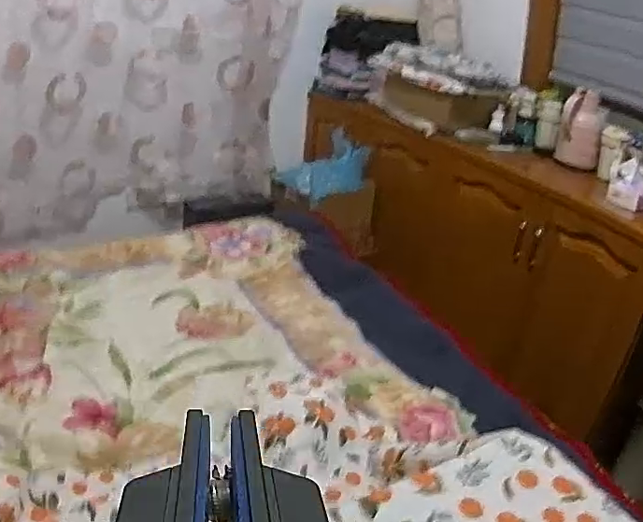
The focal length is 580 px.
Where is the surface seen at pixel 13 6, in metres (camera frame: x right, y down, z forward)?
(-0.951, -0.843, 1.526)

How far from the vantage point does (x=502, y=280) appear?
1.618m

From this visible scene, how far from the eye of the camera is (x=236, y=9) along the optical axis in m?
1.935

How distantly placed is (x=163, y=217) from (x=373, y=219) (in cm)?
79.6

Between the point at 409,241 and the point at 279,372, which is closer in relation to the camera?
the point at 279,372

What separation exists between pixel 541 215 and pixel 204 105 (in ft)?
4.064

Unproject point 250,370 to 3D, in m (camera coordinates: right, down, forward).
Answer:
(-0.122, 0.189, 0.979)

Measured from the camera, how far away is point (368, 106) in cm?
205.7

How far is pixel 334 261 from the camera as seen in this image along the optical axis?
4.537 feet

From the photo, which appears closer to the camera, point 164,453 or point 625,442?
point 164,453

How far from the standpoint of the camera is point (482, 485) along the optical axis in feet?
1.432

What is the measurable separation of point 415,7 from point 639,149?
117.0 cm

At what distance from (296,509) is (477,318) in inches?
66.96

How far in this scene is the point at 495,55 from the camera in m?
1.977

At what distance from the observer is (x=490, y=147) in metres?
1.722

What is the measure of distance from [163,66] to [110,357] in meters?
1.287

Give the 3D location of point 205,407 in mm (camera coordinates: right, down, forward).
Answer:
(-180, 231, 872)

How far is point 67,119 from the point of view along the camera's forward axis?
1792mm

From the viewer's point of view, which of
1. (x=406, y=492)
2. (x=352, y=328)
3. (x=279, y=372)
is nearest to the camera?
(x=406, y=492)

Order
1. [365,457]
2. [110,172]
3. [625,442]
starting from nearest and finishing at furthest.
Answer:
1. [365,457]
2. [625,442]
3. [110,172]

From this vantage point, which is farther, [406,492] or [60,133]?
[60,133]

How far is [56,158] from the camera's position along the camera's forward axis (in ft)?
5.972

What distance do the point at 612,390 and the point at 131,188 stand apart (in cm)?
172.8
